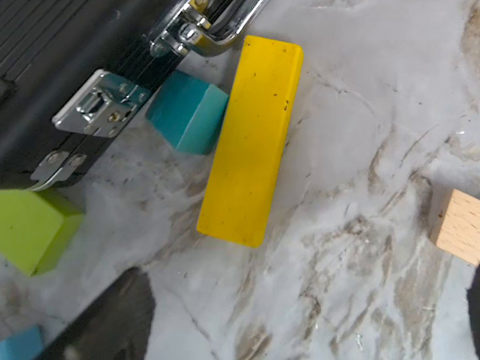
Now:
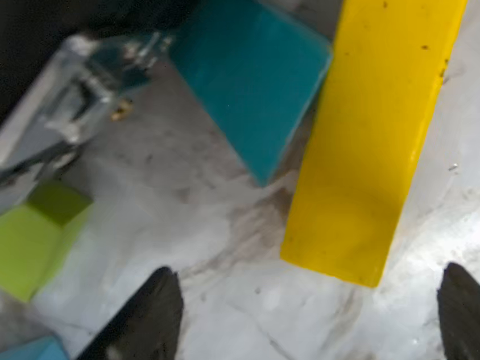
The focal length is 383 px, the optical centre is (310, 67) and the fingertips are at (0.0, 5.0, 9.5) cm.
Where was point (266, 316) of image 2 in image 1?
[190, 297]
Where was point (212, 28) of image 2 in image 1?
[168, 93]
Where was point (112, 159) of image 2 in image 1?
[102, 183]
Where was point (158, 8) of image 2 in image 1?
[139, 72]
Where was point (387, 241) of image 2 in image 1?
[264, 214]
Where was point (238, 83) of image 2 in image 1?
[176, 113]
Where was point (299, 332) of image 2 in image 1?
[212, 309]
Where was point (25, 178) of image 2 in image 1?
[57, 158]
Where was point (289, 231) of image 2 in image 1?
[203, 209]
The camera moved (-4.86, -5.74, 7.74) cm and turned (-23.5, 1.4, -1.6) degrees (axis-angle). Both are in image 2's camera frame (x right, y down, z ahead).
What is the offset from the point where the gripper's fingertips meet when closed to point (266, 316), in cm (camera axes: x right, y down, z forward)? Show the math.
Match in image 1: (190, 297)
Lens distortion: small
With the camera's turn undone = (190, 297) rotated by (23.5, -1.4, 1.6) degrees = (193, 115)
Disparity in y = 115 - 316 = -201 px
Pixels from centre = 115 - 67 = 48 px
Depth = (focal length * move down - pixels from centre * move ahead) / disparity = (383 * (-5.74) - 48 * 7.74) / (-201) = (-2198.42 - 371.52) / (-201) = -2569.94 / (-201) = 12.8 cm
Right of the camera ~ -1.5 cm
Down from the camera ~ 7.8 cm
Offset = (right, down, depth) - fingertips = (-1.5, 7.8, 12.8) - (0.0, 5.0, 9.5) = (-1.5, 2.8, 3.3) cm
Between the fingers? no
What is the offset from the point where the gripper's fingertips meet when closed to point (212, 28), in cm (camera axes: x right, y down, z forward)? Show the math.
Match in image 1: (168, 93)
Lens distortion: small
With the camera's turn undone = (168, 93) rotated by (23.5, -1.4, 1.6) degrees = (150, -75)
Disparity in y = -75 - 28 = -103 px
Pixels from centre = -75 - 67 = -142 px
Depth = (focal length * move down - pixels from centre * move ahead) / disparity = (383 * (-5.74) - (-142) * 7.74) / (-103) = (-2198.42 - (-1099.08)) / (-103) = -1099.34 / (-103) = 10.7 cm
Right of the camera = (x - centre x) * depth / focal length = (212 - 310) * 10.7 / 383 = -2.7 cm
Down from the camera = (y - centre y) * depth / focal length = (28 - 67) * 10.7 / 383 = -1.1 cm
Offset = (right, down, depth) - fingertips = (-2.7, -1.1, 10.7) - (0.0, 5.0, 9.5) = (-2.7, -6.1, 1.2) cm
Between the fingers? no
